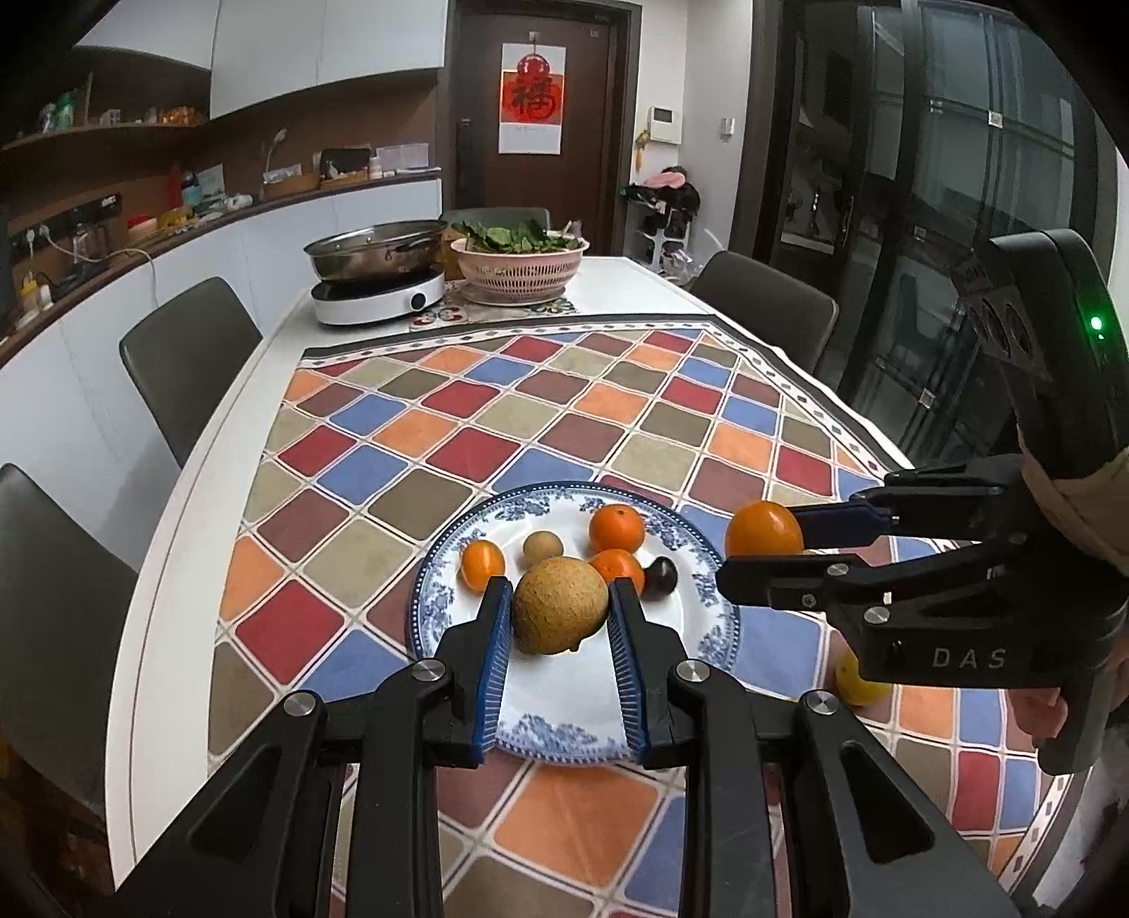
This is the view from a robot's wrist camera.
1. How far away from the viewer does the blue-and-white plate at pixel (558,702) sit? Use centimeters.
About 22.7 cm from the camera.
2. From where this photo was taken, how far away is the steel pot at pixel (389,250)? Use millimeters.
Its depth is about 566 mm.
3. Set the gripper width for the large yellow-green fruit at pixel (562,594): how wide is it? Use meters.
I'd put it at 0.024 m.
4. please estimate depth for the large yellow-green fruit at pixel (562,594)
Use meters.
Estimated at 0.105 m.
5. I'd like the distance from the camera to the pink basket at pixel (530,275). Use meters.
Looks like 0.653 m.
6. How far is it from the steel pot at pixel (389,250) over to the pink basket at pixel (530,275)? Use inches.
Somewhere around 9.2 in.
